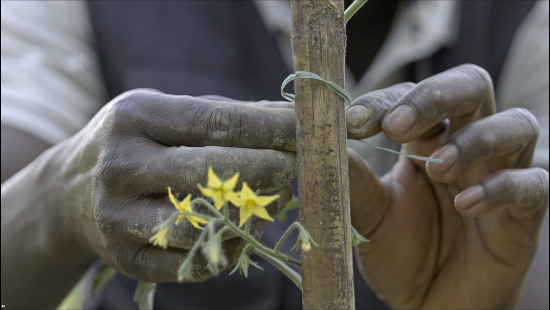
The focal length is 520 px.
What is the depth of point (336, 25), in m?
0.25
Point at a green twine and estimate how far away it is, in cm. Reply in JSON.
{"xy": [349, 101], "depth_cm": 25.7}
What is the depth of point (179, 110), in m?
0.29
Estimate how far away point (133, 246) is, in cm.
31.1
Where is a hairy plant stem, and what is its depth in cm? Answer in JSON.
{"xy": [237, 231], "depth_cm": 21.7}
